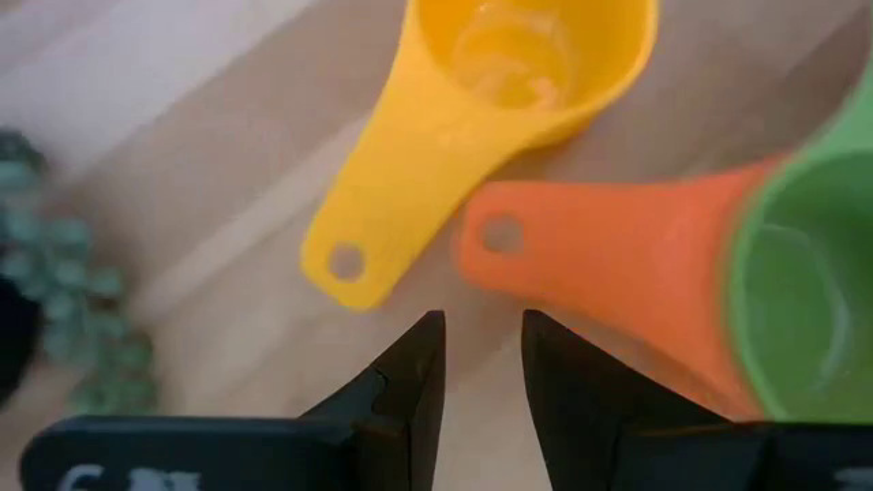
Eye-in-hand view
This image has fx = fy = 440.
Prompt: how far to strafe and how far to raise or lower to aim at the yellow cup
Report lengths in cm.
Response: 1.7 centimetres to the right and 6.3 centimetres up to line up with the yellow cup.

Prompt: After going 5 centimetres forward, am I still short of the yellow cup? Answer yes or no.
Response: yes

